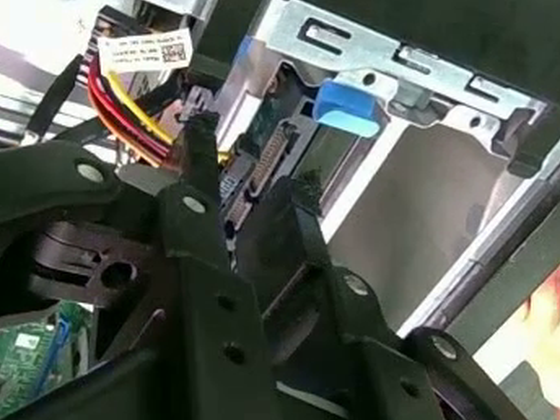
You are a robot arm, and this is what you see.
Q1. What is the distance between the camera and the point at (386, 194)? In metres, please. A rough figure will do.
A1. 0.28

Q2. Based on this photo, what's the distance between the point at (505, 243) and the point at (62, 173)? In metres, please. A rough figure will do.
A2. 0.14

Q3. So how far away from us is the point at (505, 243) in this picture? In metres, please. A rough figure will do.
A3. 0.20

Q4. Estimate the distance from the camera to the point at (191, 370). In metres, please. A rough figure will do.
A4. 0.07

